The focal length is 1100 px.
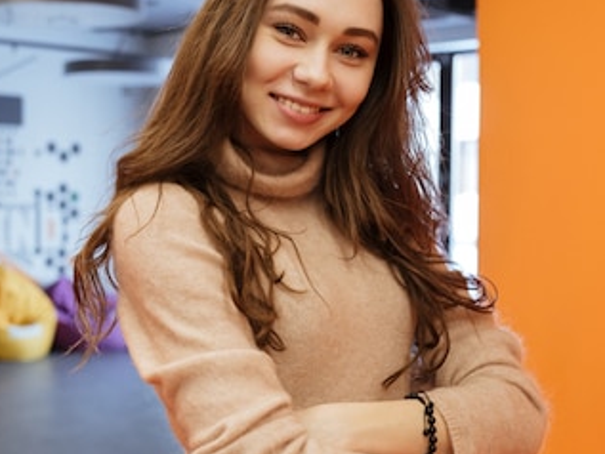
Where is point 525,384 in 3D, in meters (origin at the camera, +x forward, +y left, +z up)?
(1.42, -0.28, -0.20)

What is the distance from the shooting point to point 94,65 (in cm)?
1041

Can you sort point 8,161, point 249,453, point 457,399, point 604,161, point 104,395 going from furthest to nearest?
point 8,161, point 104,395, point 604,161, point 457,399, point 249,453

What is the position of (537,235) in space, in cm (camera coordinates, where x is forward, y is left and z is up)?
(295, -61, -2)

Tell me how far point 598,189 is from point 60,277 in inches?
387

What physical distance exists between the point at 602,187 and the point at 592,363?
1.44 ft

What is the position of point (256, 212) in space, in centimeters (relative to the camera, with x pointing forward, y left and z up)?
(136, 6, 2)

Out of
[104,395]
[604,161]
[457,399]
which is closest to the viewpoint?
[457,399]

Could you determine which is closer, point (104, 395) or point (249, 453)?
point (249, 453)

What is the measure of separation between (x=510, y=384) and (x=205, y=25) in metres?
0.58

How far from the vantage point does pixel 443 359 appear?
57.2 inches

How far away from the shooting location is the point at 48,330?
10508 millimetres

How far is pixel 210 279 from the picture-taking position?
1205mm

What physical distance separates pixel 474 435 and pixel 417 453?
0.08m

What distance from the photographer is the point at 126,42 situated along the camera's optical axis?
12811 mm

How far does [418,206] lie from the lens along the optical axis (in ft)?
4.99

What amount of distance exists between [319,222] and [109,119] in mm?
11564

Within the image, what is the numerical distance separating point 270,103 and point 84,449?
224 inches

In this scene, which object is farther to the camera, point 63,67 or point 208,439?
point 63,67

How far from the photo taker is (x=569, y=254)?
2.87 m

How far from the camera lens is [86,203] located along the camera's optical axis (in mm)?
12631

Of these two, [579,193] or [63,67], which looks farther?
[63,67]

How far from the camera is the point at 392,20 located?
140 centimetres
